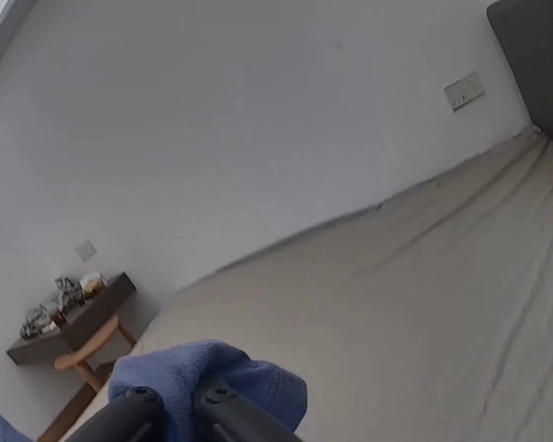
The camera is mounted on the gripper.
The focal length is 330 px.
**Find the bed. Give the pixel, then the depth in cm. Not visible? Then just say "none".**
column 463, row 302, 68 centimetres

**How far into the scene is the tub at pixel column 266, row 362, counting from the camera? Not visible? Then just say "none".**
none

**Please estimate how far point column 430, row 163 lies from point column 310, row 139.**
52 centimetres

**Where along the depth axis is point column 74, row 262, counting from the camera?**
189 centimetres

